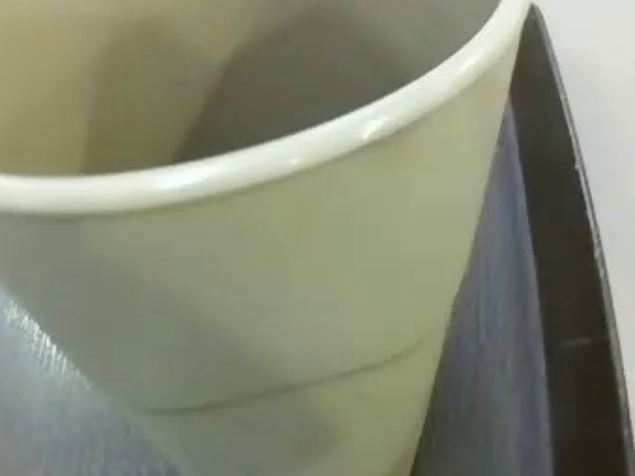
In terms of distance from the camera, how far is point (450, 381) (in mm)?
216

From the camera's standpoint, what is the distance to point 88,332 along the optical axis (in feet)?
0.286

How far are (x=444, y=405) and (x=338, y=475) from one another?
0.278 ft

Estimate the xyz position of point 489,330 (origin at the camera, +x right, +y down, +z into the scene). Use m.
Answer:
(0.059, 0.031, 0.226)

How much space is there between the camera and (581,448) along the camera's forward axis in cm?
18.4

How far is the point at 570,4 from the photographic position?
36.2cm

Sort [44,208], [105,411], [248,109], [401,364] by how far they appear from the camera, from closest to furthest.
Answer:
[44,208] → [401,364] → [248,109] → [105,411]

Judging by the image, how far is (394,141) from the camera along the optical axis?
0.066 metres

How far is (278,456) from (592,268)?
0.461 ft

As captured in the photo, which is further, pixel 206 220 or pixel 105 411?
pixel 105 411

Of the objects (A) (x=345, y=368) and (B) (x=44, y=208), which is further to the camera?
(A) (x=345, y=368)

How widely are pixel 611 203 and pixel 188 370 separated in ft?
0.716

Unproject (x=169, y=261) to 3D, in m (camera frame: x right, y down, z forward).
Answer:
(-0.016, 0.002, 0.071)

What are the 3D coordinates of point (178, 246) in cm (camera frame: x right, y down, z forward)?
(-1.4, 0.1, 6.9)

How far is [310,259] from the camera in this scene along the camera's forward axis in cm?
7.6

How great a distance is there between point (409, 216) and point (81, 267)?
38 mm

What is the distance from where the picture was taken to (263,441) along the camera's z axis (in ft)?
0.369

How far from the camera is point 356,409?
0.370 feet

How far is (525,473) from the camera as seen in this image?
0.628ft

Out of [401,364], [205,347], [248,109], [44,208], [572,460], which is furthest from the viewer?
[572,460]

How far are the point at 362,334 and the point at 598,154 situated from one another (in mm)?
221

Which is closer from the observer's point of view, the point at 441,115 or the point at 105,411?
the point at 441,115
